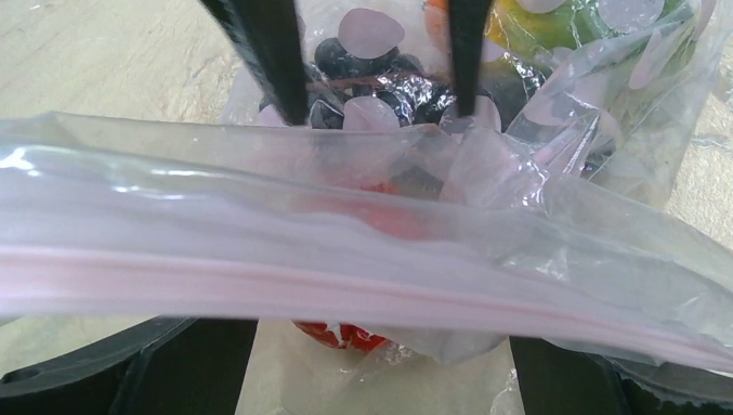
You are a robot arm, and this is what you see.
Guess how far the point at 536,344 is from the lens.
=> 0.111 m.
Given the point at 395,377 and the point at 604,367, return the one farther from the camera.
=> The point at 395,377.
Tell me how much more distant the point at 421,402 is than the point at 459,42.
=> 0.049 m.
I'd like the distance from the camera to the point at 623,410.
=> 0.067 m.
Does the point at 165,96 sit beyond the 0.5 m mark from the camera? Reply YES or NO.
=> NO.
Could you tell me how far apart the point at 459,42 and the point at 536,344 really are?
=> 0.079 m.
